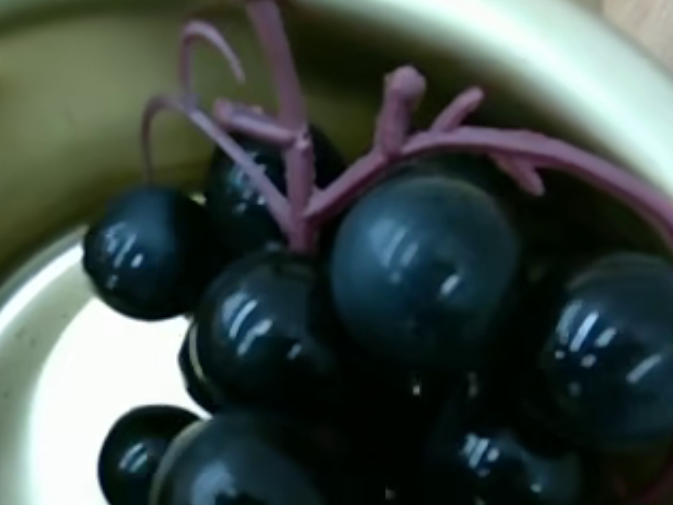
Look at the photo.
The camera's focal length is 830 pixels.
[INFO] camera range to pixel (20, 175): 0.133 m.
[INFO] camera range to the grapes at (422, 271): 0.080 m.
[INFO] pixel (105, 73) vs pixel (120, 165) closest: Pixel (105, 73).
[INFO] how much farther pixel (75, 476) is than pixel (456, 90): 0.055 m.
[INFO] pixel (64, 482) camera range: 0.151 m.
